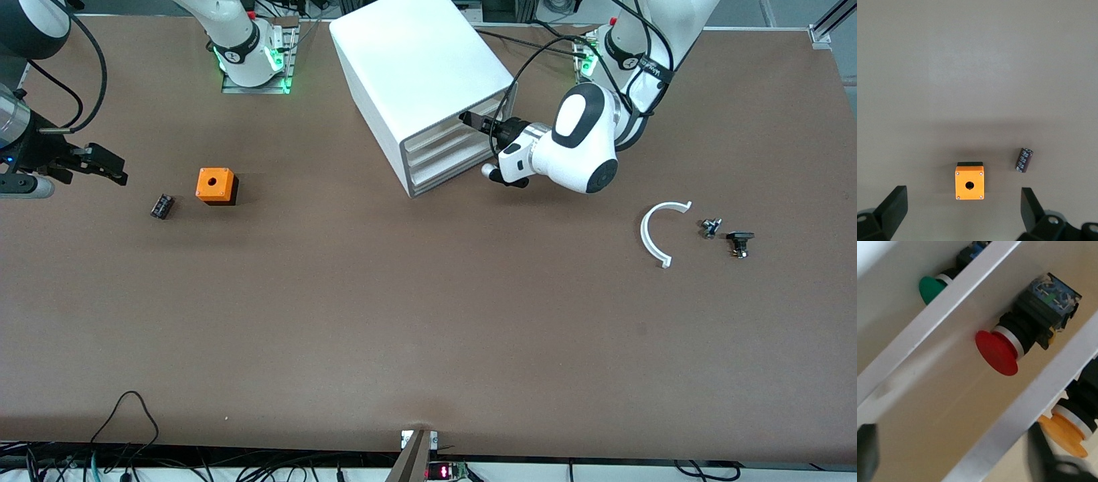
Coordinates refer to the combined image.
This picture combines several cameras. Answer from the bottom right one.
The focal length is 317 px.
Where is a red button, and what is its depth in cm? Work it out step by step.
Location: (997, 352)
Endpoints: (978, 331), (1017, 370)
Size in the image = √((1017 - 978)² + (370 - 331)²) = 55 px
Actual size ≈ 4.2 cm
Distance = focal length × actual size / size in the image = 317 × 4.2 / 55 = 24.2 cm
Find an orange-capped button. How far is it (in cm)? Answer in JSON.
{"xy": [1066, 427], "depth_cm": 21.2}
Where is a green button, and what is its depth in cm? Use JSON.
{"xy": [930, 289], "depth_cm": 26.2}
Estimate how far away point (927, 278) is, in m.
0.261
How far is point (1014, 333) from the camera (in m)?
0.235
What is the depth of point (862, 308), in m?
0.232
